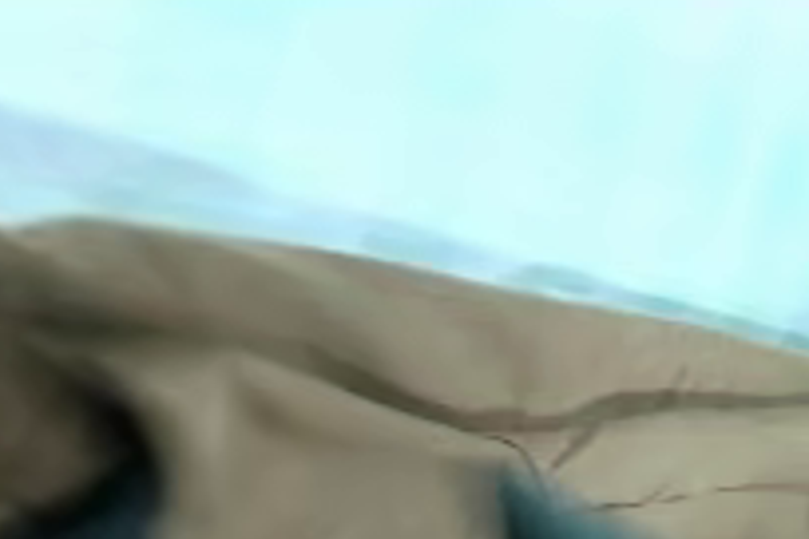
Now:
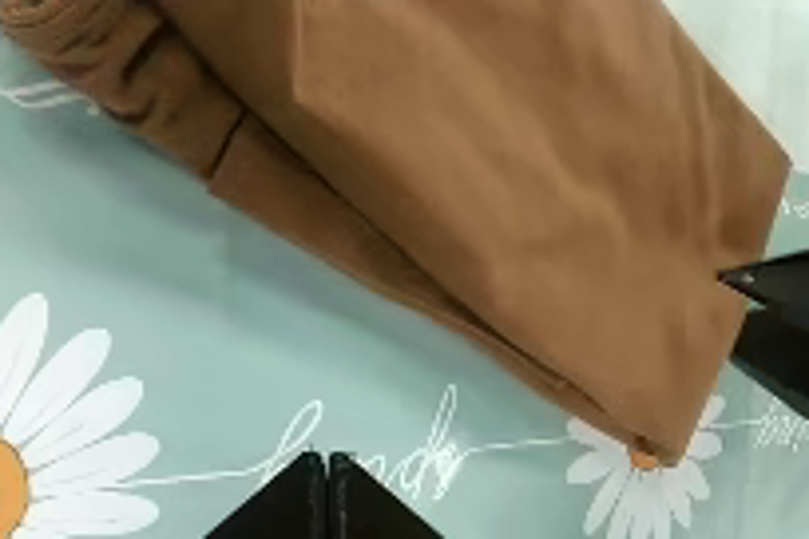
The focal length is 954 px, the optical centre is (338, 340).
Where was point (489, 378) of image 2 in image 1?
out of view
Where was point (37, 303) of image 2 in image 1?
out of view
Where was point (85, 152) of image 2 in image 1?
out of view
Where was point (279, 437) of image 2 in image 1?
out of view
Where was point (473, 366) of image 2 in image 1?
out of view
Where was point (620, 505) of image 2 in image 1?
out of view
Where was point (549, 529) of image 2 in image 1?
out of view
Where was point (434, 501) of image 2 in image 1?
out of view
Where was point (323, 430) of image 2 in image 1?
out of view
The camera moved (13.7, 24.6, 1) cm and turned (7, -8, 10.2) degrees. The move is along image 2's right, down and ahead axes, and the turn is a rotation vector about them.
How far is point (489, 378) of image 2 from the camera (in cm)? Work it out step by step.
Same point in image 1: out of view, so can't triangulate
Estimated depth ≈ 38.4 cm
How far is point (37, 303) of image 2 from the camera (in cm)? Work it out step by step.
Same point in image 1: out of view, so can't triangulate
Estimated depth ≈ 27.2 cm
